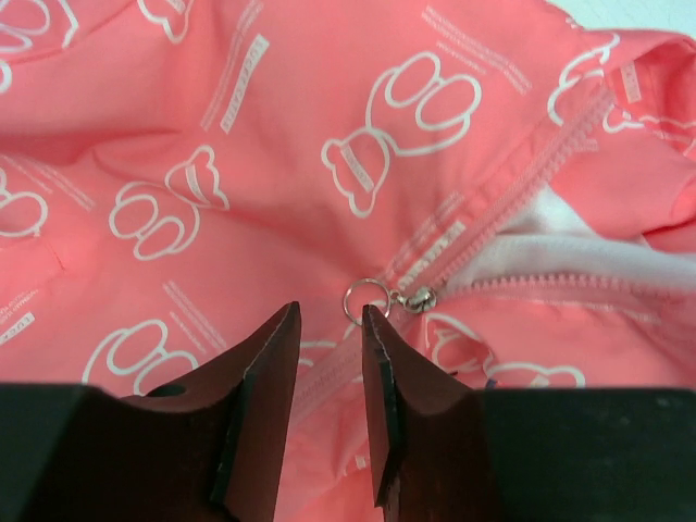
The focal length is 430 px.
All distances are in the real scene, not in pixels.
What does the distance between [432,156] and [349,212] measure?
4.0 cm

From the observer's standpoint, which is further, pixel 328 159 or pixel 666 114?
pixel 666 114

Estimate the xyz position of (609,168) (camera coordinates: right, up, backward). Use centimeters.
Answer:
(10.4, 4.0, -16.8)

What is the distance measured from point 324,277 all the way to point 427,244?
0.05 meters

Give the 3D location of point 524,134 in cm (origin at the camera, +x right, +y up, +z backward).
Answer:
(6.7, 5.0, -16.0)

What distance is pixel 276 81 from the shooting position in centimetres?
16.6

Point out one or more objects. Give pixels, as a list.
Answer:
- pull ring (364, 299)

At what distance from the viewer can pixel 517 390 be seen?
0.109ft

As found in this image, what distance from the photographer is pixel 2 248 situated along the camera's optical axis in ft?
0.61

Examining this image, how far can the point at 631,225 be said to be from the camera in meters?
0.16

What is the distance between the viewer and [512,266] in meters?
0.17

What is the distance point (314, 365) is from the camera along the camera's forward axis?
18.6 cm

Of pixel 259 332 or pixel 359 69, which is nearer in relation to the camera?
pixel 259 332

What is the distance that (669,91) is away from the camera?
215 mm

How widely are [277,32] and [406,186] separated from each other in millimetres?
77

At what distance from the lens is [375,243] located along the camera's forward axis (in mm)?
183

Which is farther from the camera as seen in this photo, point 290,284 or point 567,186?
point 290,284

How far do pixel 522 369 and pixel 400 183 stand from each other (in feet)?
0.28
